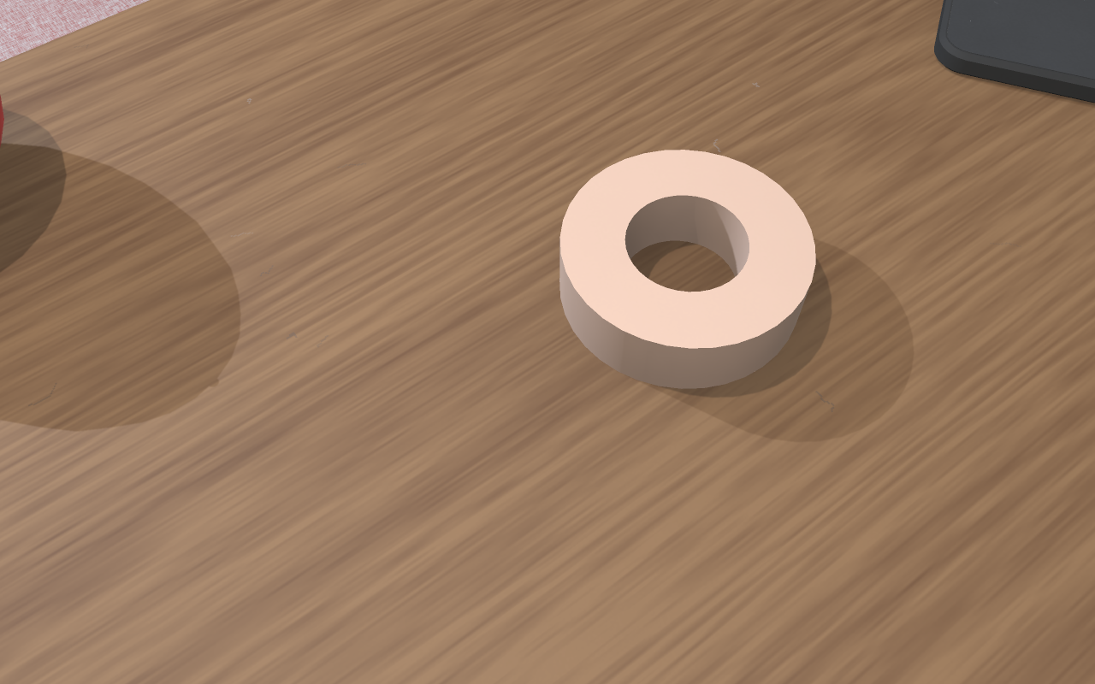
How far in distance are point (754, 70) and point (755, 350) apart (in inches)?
4.61

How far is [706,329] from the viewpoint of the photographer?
0.23 meters

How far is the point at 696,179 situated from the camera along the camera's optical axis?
26.0cm

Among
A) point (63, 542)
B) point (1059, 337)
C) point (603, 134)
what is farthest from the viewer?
point (603, 134)

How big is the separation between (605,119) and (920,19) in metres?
0.12

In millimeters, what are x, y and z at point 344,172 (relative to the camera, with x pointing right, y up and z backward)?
(-61, 51, -288)

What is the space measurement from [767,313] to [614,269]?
0.04 metres

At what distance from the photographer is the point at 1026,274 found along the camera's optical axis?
26.5 centimetres

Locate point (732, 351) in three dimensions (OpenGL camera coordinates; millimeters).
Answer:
(45, -2, -234)

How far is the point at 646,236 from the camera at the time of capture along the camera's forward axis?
0.27 metres

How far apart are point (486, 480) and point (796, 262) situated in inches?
3.75

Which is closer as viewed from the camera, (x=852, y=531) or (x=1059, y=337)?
(x=852, y=531)

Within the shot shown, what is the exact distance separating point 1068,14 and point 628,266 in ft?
0.61

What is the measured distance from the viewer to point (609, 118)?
0.983 ft

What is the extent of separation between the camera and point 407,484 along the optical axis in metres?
0.23

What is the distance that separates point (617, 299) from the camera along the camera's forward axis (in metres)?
0.24

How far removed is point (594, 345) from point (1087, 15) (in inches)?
8.11

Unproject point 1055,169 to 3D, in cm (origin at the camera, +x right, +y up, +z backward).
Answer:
(15.1, 5.1, -28.7)

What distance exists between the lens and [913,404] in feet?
0.80

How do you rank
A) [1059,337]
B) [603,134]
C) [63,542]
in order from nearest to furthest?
1. [63,542]
2. [1059,337]
3. [603,134]

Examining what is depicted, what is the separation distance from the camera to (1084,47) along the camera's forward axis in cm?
30.4

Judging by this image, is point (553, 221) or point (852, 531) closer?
point (852, 531)

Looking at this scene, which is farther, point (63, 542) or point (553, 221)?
point (553, 221)
